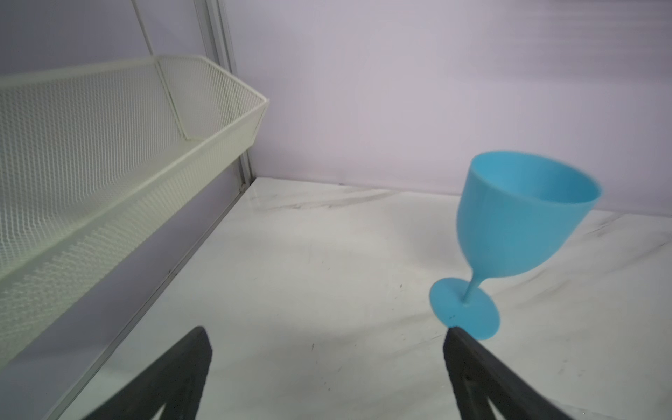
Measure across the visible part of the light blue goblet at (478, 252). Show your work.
Real span ≈ 18.7 cm
Edges: (434, 311), (551, 159)
Span in the image = √((551 - 434)² + (311 - 159)²) = 192 px
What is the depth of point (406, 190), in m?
0.52
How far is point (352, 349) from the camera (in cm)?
24.7
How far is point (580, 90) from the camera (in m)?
0.36
